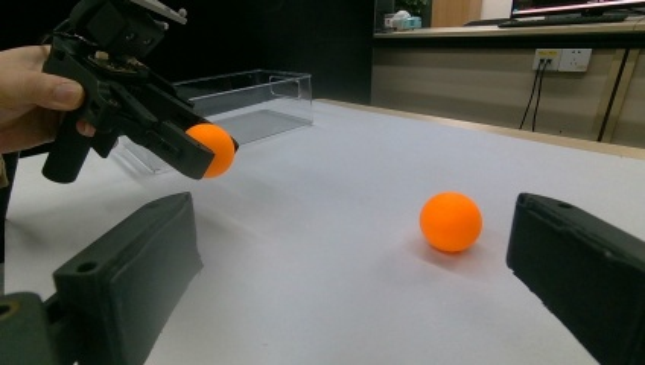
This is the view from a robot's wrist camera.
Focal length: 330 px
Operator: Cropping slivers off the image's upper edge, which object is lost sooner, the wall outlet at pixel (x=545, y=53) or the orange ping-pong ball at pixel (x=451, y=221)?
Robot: the wall outlet
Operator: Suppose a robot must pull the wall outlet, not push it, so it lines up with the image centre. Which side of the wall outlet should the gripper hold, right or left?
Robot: left
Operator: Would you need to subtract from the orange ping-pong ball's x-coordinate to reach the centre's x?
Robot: yes
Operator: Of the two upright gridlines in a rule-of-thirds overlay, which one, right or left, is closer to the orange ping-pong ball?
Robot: right
